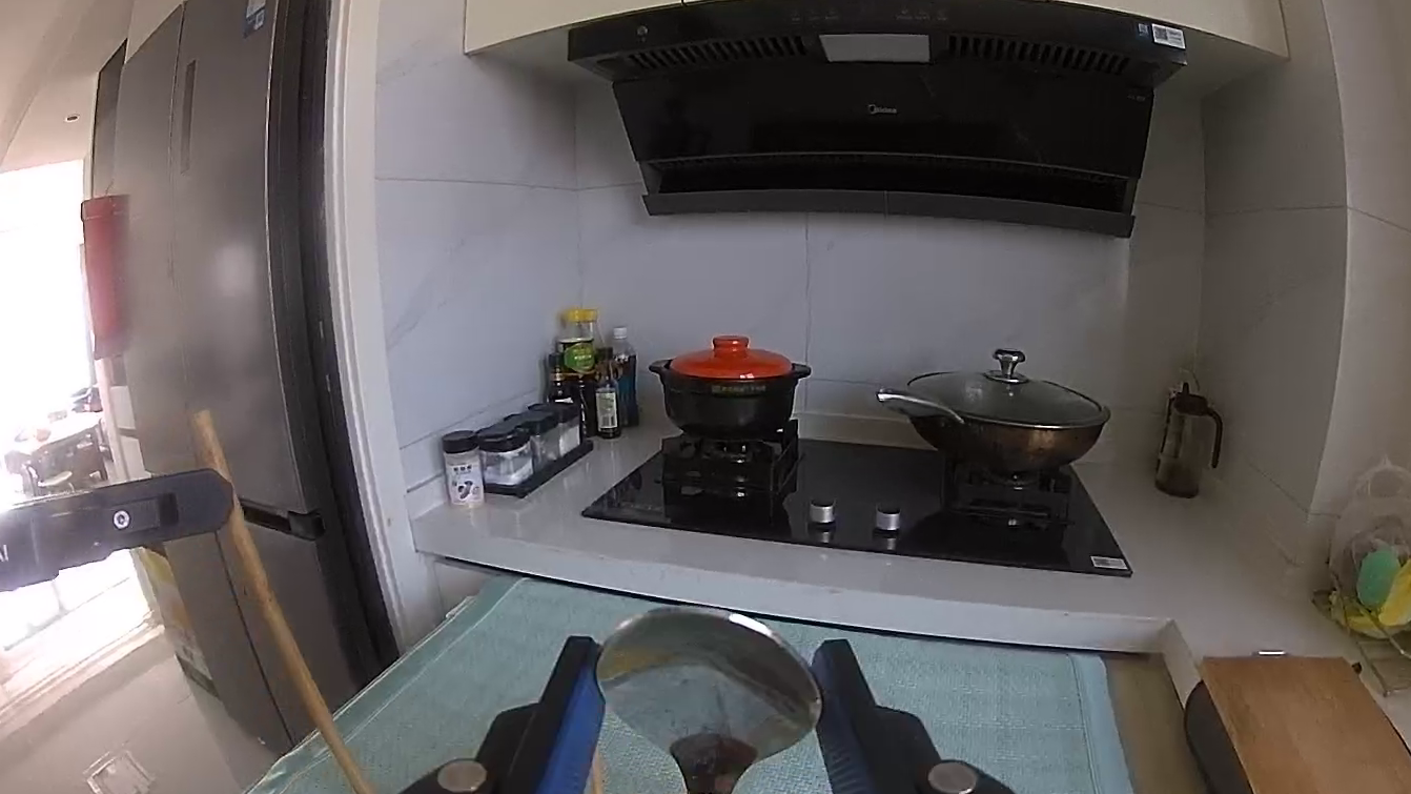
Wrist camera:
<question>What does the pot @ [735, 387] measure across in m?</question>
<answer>0.203 metres</answer>
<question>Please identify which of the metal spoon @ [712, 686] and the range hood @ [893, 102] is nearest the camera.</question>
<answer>the metal spoon</answer>
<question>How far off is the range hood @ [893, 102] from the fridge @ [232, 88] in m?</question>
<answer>1.093 metres</answer>
